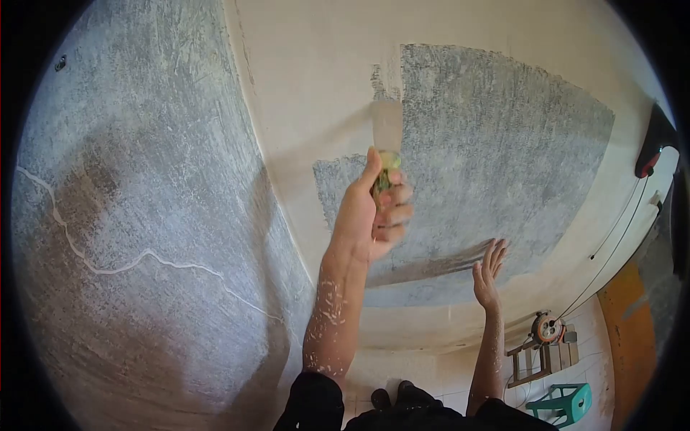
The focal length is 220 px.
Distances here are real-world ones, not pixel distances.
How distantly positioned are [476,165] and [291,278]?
0.435 m

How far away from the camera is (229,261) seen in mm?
259

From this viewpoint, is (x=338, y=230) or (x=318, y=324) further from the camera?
(x=318, y=324)

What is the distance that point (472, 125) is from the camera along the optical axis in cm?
26.6

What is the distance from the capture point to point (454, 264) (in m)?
0.511

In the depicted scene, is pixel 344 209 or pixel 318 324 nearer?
pixel 344 209

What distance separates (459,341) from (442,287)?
0.811 m

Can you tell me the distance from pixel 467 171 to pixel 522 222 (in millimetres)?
216

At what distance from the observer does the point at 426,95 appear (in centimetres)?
24.8

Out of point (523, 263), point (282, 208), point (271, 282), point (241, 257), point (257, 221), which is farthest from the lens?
point (523, 263)

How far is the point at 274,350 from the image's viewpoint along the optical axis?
366 millimetres

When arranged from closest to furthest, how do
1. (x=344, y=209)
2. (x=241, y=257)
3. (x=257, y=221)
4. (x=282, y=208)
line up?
(x=344, y=209), (x=241, y=257), (x=257, y=221), (x=282, y=208)

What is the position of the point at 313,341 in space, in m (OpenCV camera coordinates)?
(-0.055, 0.176, 0.296)

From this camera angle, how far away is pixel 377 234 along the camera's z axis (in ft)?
0.807

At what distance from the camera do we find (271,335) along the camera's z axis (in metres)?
0.364

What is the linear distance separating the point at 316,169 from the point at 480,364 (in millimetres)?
542

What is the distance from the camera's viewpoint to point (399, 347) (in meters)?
1.181

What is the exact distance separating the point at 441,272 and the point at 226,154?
545mm

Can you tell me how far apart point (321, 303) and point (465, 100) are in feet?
1.129

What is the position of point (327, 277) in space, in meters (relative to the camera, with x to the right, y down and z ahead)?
(-0.028, 0.065, 0.261)

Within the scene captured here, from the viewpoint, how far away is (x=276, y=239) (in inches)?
15.71

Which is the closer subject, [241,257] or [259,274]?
[241,257]

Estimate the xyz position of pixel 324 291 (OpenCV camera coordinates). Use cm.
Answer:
(-3.2, 8.6, 27.1)
